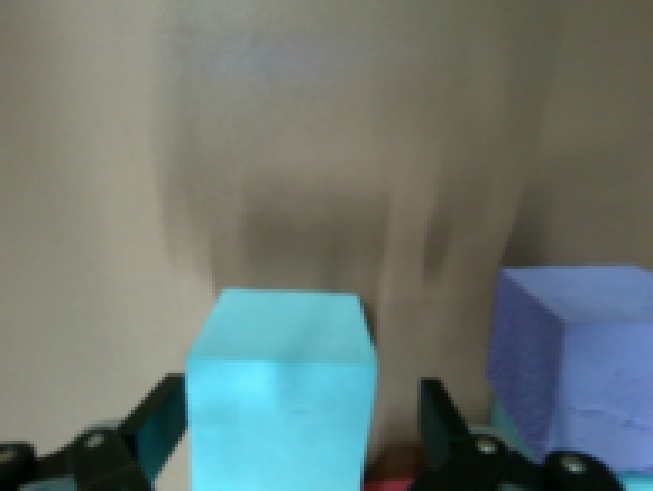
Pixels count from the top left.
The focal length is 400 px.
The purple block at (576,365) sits 12.7 centimeters from the camera.
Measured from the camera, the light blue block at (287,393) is 12.4 centimeters away.
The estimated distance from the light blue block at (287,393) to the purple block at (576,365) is 9.3 centimeters.
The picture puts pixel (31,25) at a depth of 14.3 centimeters.
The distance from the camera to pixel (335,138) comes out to 15.9 centimeters.
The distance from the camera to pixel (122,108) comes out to 15.2 centimeters.
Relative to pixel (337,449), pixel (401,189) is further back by 3.5 centimeters.
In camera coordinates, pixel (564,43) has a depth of 15.2 centimeters.
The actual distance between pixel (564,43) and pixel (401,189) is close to 8.3 centimeters.
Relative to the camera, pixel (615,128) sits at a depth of 16.2 centimeters.
